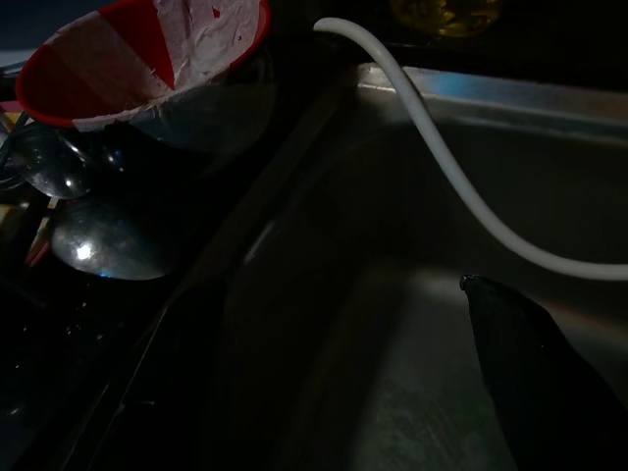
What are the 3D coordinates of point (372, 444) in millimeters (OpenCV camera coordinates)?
(48, 187, 333)

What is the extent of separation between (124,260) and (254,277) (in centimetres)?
7.3

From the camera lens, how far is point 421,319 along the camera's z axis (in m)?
0.38

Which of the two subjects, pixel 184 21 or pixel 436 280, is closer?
pixel 184 21

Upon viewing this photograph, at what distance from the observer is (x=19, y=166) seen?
0.669 feet

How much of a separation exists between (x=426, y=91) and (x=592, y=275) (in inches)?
6.73

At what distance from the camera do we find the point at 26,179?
0.20 metres

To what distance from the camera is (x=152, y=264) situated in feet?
0.63

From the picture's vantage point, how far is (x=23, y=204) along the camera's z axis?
0.658 ft

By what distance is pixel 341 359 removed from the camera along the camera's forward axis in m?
0.36

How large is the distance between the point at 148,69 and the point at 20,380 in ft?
0.61

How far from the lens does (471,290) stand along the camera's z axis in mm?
100

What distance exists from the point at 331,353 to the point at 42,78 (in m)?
0.29

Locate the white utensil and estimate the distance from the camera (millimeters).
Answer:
[447,165], 274 millimeters

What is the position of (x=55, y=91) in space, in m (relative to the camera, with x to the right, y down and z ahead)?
(-0.134, -0.068, 0.202)

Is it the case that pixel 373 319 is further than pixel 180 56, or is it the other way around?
pixel 373 319

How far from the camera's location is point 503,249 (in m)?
0.33

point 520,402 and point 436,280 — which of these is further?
point 436,280
